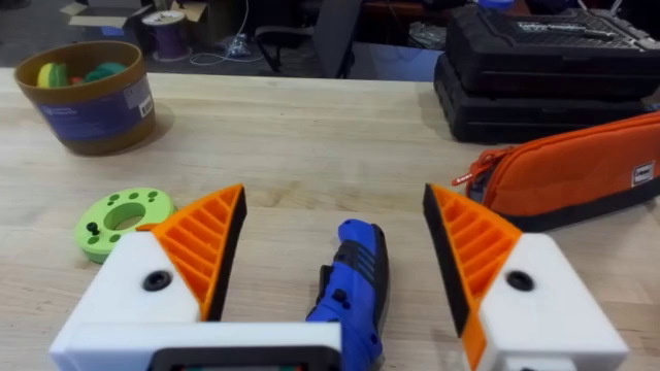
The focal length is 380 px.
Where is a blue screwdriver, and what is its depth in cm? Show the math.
Position in the image: (351, 272)
Endpoints: (319, 291), (387, 298)
Size in pixels = sqrt((387 - 319)**2 + (298 - 291)**2) = 68 px
Physical size ~ 5.3 cm
Distance from the camera = focal length * physical size / size in pixels = 380 * 5.3 / 68 = 29.6 cm
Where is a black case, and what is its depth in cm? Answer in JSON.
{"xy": [547, 72], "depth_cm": 43.5}
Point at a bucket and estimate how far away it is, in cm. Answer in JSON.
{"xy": [88, 94], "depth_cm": 41.3}
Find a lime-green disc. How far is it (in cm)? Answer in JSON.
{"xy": [122, 217], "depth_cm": 38.2}
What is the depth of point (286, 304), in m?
0.32
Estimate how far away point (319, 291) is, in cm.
29.7
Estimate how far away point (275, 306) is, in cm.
31.3
